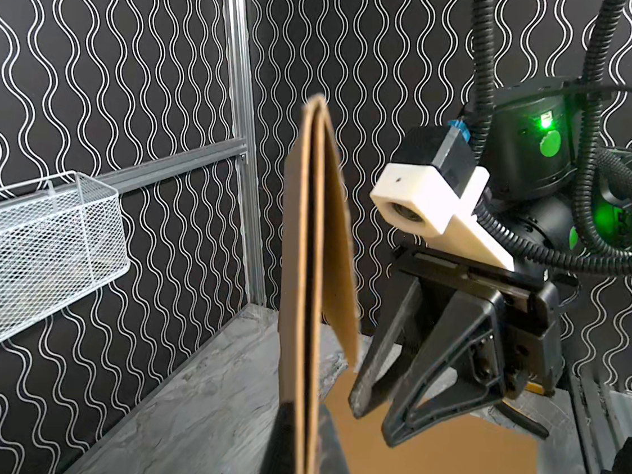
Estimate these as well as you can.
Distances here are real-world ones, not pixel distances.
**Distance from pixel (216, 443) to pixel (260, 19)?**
79.1 centimetres.

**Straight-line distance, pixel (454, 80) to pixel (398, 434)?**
61.1 centimetres.

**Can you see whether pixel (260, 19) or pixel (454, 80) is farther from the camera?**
Pixel (260, 19).

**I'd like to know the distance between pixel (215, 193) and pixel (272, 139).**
18.4 centimetres.

